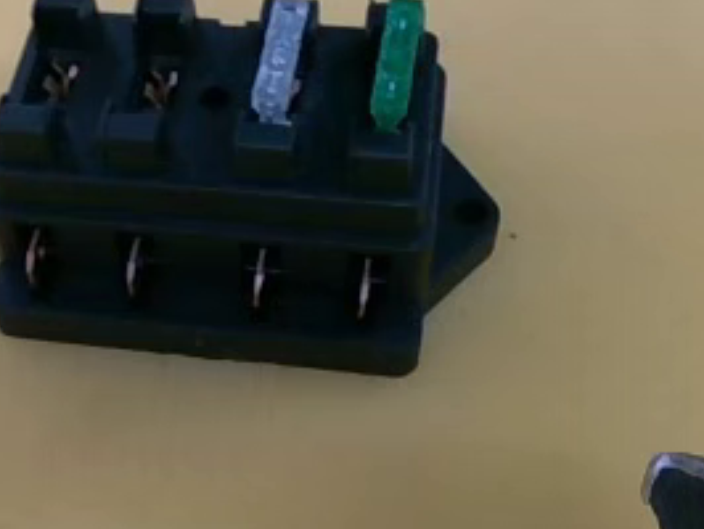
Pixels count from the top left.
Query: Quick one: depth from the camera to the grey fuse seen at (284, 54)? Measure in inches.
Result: 5.5 inches
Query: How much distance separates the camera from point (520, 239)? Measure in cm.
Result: 16.5 centimeters
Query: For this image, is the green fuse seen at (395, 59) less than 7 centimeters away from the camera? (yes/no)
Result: no
